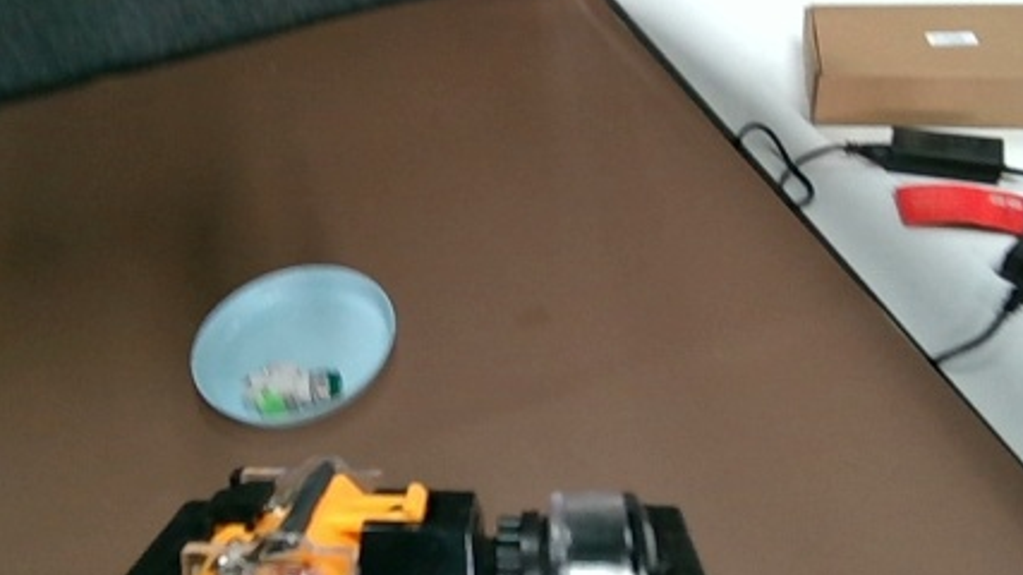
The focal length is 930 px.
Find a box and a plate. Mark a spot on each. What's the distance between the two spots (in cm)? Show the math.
Box: at (885, 63), depth ≈ 99.7 cm
Plate: at (305, 315), depth ≈ 86.2 cm
Offset in the image plane ≈ 64.9 cm
Depth offset = 99.7 − 86.2 = 13.5 cm
Distance = √(offset in the image plane² + depth offset²) = √(64.9² + 13.5²) = 66.3 cm
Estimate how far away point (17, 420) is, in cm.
81.9
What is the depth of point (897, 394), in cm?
73.3
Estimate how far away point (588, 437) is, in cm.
73.4
